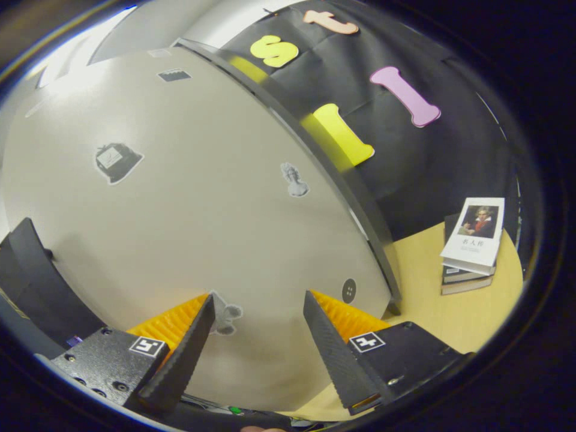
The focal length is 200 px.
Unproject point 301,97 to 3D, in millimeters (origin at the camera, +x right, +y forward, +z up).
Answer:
(78, 617, 499)

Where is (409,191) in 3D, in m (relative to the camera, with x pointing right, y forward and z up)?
(0.433, 0.598, 0.108)

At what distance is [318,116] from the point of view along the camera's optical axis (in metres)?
0.618

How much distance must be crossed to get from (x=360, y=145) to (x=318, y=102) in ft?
0.746

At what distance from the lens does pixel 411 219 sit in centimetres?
63.5

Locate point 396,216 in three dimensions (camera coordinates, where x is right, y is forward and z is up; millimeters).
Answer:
(405, 652, 7)

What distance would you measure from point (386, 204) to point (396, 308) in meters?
0.393

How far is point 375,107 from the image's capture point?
20.80 inches

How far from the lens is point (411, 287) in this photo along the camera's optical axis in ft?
1.444

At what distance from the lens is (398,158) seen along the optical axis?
0.569 meters

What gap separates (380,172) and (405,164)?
104mm

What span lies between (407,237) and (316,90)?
0.667 meters

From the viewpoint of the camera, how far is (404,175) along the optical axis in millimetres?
584

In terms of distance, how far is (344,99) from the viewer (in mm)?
564

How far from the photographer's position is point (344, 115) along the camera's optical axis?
58.7 cm

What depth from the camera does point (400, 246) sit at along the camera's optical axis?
605 mm
